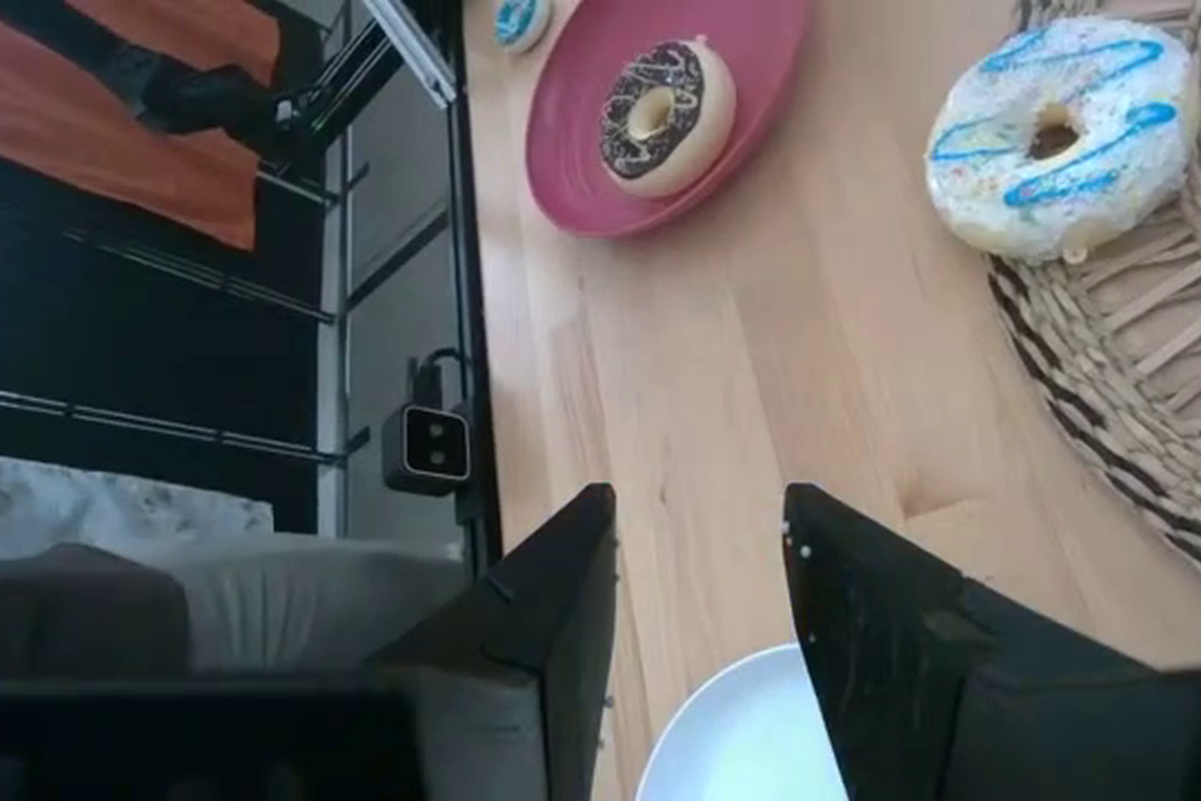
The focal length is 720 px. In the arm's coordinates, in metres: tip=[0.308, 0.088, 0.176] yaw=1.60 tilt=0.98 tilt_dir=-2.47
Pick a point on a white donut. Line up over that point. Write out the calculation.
White donut: at (1088, 78)
Going straight down, the gripper lands at: (1045, 601)
Gap right in the picture ≈ 0.053 m
Gap up in the picture ≈ 0.162 m
Picture right, in the arm's axes = (cos(yaw), sin(yaw)) = (cos(1.60), sin(1.60)) = (-0.029, 1.000)
Picture up, in the arm's axes = (-sin(yaw), cos(yaw)) = (-1.000, -0.029)
Move = gap right × picture right + gap up × picture up = 0.053 × (-0.029, 1.000) + 0.162 × (-1.000, -0.029) = (-0.164, 0.048) m
New position = tip + move = (0.308, 0.088) + (-0.164, 0.048) = (0.144, 0.136) m
Distance to move = √((-0.164)² + 0.048²) = 0.171 m
Already lined up (within 0.02 m)? 0.171 ≥ 0.02, so no
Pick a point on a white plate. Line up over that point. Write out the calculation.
White plate: at (743, 746)
Going straight down, the gripper lands at: (1045, 601)
Gap right in the picture ≈ -0.119 m
Gap up in the picture ≈ -0.050 m
Picture right, in the arm's axes = (cos(yaw), sin(yaw)) = (cos(1.60), sin(1.60)) = (-0.029, 1.000)
Picture up, in the arm's axes = (-sin(yaw), cos(yaw)) = (-1.000, -0.029)
Move = gap right × picture right + gap up × picture up = -0.119 × (-0.029, 1.000) + (-0.050) × (-1.000, -0.029) = (0.053, -0.118) m
New position = tip + move = (0.308, 0.088) + (0.053, -0.118) = (0.361, -0.030) m
Distance to move = √(0.053² + (-0.118)²) = 0.129 m
Already lined up (within 0.02 m)? 0.129 ≥ 0.02, so no
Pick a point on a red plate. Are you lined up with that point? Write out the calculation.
Red plate: at (581, 76)
Going straight down, the gripper lands at: (1045, 601)
Gap right in the picture ≈ -0.208 m
Gap up in the picture ≈ 0.342 m
Picture right, in the arm's axes = (cos(yaw), sin(yaw)) = (cos(1.60), sin(1.60)) = (-0.029, 1.000)
Picture up, in the arm's axes = (-sin(yaw), cos(yaw)) = (-1.000, -0.029)
Move = gap right × picture right + gap up × picture up = -0.208 × (-0.029, 1.000) + 0.342 × (-1.000, -0.029) = (-0.336, -0.218) m
New position = tip + move = (0.308, 0.088) + (-0.336, -0.218) = (-0.028, -0.130) m
Distance to move = √((-0.336)² + (-0.218)²) = 0.401 m
Lined up (within 0.02 m)? 0.401 ≥ 0.02, so no
